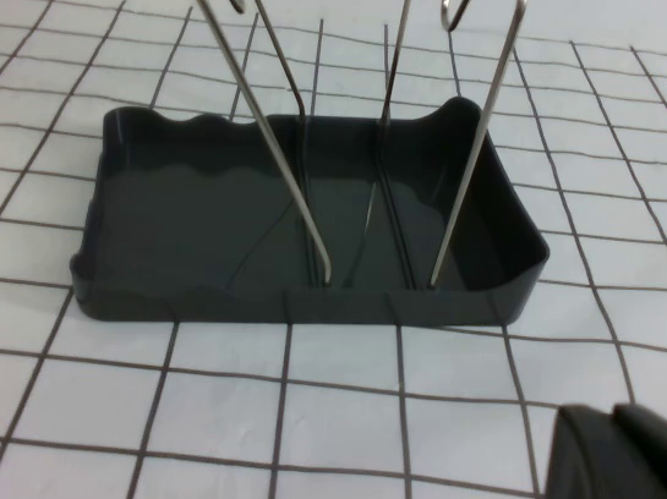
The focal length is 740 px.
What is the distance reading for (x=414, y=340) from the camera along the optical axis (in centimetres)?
34.0

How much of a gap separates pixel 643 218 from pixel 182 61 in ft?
0.998

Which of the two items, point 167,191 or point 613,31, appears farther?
point 613,31

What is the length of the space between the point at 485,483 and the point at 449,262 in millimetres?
123

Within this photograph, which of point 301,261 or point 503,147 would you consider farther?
point 503,147

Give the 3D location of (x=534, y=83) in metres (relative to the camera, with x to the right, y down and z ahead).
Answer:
(0.141, -0.117, 0.533)

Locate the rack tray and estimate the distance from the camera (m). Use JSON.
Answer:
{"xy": [204, 231], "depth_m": 0.376}

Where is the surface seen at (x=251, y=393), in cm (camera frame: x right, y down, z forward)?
(-3.4, 6.0, 30.6)

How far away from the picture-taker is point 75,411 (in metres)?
0.289

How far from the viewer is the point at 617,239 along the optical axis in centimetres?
41.6

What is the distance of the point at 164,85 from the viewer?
0.474 m

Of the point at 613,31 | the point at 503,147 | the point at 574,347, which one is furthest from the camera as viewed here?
the point at 613,31

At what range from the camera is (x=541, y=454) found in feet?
1.000

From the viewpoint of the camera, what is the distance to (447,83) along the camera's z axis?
1.702 feet

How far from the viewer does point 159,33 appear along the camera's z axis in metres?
0.521

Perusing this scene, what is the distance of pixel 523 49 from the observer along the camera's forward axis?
1.869 ft

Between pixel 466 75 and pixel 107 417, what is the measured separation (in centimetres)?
35.7

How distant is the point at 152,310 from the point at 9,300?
0.066m
